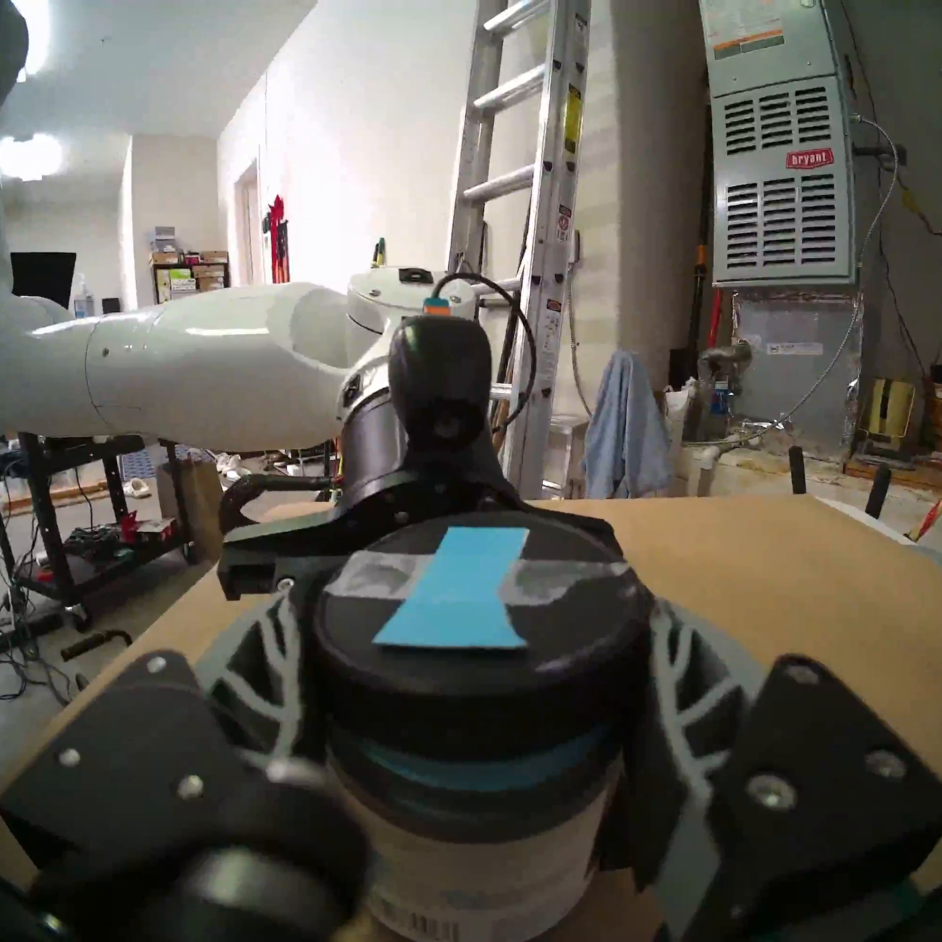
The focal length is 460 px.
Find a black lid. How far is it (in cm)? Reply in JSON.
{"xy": [423, 701], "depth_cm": 7.2}
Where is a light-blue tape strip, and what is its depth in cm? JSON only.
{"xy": [452, 609], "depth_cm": 9.1}
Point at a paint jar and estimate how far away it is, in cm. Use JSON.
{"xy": [473, 747], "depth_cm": 7.3}
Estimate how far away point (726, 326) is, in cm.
151.7
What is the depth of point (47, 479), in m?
1.264
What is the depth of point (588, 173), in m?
1.363
